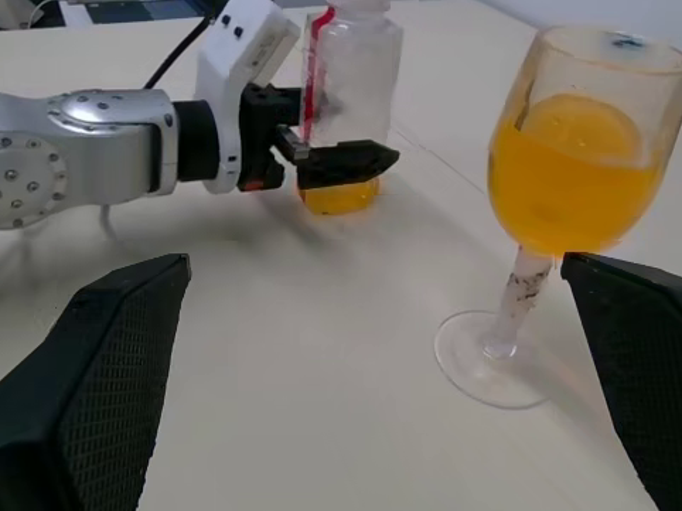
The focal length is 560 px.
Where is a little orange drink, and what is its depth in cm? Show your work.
Pixel: (341, 197)
Endpoints: (305, 205), (378, 192)
Apparent span = √((378 - 305)² + (205 - 192)²) = 74 px
Actual span ≈ 5.7 cm
Distance from the camera = focal length · actual span / apparent span = 560 · 5.7 / 74 = 43.1 cm
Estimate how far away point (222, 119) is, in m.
0.325
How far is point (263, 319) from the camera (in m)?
0.316
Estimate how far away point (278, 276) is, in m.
0.345
